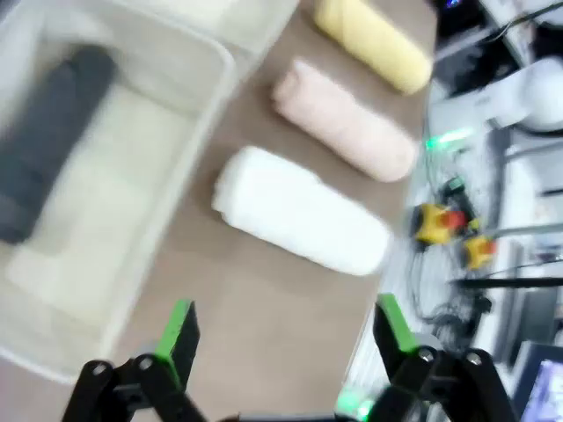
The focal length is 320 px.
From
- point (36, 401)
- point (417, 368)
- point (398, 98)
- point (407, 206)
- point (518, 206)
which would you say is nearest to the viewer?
point (417, 368)

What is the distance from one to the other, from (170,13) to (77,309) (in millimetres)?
372

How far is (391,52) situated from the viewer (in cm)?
44.1

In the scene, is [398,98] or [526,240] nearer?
[398,98]

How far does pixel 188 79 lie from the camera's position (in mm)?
282

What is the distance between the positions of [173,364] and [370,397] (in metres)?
0.66

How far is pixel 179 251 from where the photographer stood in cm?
33.4

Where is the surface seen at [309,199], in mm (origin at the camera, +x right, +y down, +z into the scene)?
(29, -17, 327)

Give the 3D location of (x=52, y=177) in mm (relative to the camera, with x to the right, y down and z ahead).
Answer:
(-207, -35, 236)

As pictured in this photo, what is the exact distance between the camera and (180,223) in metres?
0.34

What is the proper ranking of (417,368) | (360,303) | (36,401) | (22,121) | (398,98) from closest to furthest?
(417,368) → (22,121) → (36,401) → (360,303) → (398,98)

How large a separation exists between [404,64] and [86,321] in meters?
0.56

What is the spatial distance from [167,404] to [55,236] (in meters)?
0.28

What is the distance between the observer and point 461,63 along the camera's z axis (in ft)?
6.01

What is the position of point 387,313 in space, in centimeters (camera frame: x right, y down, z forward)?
(4.3, 3.9, 12.0)

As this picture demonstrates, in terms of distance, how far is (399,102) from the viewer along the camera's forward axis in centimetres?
51.7

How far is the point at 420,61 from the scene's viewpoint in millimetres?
448

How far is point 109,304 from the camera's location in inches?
11.21

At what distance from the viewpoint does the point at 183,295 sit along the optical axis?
33.1 cm

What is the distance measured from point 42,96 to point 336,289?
41.1 cm

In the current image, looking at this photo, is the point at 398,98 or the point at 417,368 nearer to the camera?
the point at 417,368

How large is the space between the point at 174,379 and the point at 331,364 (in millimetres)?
374

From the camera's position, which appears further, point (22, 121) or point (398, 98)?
point (398, 98)
